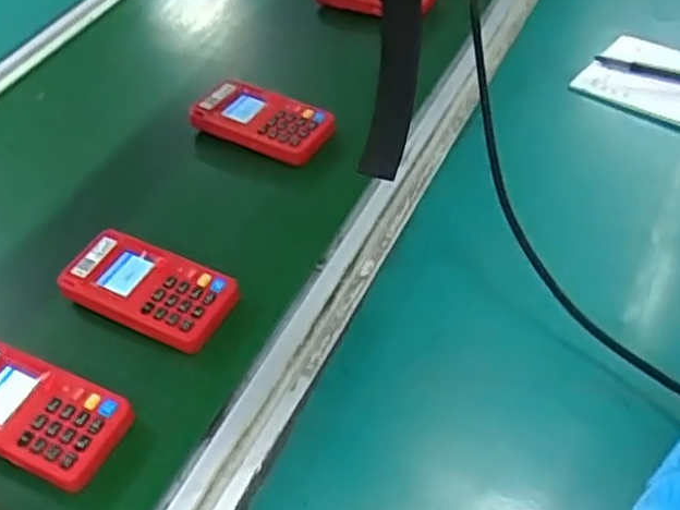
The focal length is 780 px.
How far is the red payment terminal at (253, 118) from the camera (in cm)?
68.4
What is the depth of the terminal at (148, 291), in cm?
55.4
